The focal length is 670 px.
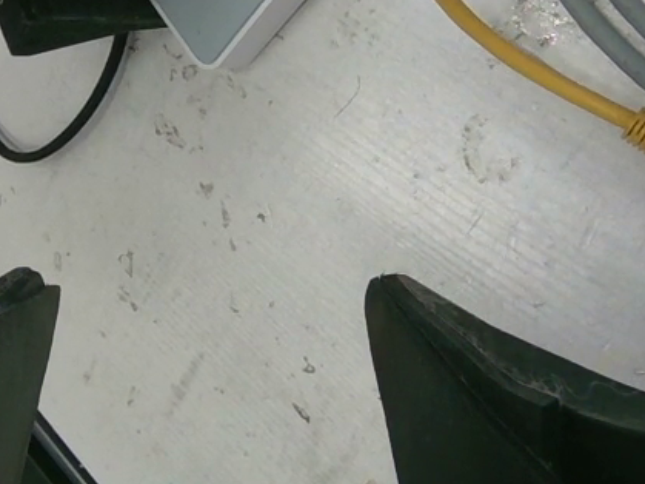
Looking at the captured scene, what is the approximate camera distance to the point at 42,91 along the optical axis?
36.0 cm

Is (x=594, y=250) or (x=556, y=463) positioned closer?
(x=556, y=463)

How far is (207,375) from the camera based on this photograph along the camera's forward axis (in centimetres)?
34.2

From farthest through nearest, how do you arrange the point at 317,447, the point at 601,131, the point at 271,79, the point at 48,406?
1. the point at 48,406
2. the point at 317,447
3. the point at 271,79
4. the point at 601,131

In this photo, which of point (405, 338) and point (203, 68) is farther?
point (203, 68)

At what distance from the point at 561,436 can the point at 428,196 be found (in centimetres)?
19.6

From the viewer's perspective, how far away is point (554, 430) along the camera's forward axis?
0.244 ft

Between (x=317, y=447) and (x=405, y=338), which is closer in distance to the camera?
(x=405, y=338)

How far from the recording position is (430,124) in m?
0.258

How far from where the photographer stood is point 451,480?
0.342ft

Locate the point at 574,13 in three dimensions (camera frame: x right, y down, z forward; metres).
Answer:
(0.080, -0.074, 0.225)

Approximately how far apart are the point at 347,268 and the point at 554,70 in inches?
4.39

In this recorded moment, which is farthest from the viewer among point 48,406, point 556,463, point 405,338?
point 48,406

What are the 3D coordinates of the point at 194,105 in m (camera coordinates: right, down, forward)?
(-0.061, -0.065, 0.310)

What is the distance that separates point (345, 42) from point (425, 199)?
0.070 m

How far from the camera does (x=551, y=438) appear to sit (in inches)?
2.94

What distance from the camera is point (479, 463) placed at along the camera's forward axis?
0.094 metres

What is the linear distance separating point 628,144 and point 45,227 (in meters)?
0.306

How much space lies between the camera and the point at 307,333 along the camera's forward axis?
30.6 centimetres

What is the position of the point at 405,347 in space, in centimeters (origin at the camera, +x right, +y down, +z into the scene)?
(1.4, 1.9, 12.6)

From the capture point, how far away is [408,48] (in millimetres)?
255

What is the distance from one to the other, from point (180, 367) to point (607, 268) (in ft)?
0.688

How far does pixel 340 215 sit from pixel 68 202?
0.575 feet
